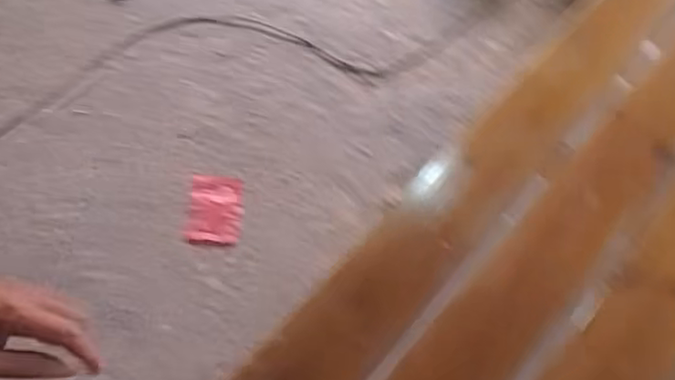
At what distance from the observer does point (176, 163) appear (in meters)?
1.78

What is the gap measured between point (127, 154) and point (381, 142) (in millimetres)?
691

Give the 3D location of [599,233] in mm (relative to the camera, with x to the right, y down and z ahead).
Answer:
(272, 45, 696)

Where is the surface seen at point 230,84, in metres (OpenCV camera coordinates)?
(-0.306, -0.301, 1.913)

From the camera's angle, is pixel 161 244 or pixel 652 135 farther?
pixel 161 244

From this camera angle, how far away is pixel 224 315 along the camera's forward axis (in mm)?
1570

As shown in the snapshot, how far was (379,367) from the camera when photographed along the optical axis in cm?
60.2

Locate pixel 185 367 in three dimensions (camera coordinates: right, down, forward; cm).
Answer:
(-33.8, 39.5, 149.2)

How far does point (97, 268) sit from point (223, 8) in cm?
87.1

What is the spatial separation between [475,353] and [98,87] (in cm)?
159.5

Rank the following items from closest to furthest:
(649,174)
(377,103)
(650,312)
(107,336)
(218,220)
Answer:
(650,312) → (649,174) → (107,336) → (218,220) → (377,103)

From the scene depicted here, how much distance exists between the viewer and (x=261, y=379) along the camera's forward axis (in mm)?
585

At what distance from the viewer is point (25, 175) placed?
1752mm

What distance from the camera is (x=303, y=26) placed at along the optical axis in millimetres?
2027

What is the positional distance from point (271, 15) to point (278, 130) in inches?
15.75

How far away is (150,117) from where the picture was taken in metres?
1.86

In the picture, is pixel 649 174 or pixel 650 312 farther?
pixel 649 174

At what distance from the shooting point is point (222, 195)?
67.84 inches

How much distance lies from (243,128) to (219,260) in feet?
1.32

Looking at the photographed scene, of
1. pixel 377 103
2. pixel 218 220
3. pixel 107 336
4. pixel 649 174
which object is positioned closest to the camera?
pixel 649 174

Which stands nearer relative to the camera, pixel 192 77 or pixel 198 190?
pixel 198 190

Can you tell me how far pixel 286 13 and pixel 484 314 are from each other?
1585 mm

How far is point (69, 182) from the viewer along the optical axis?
174.9cm
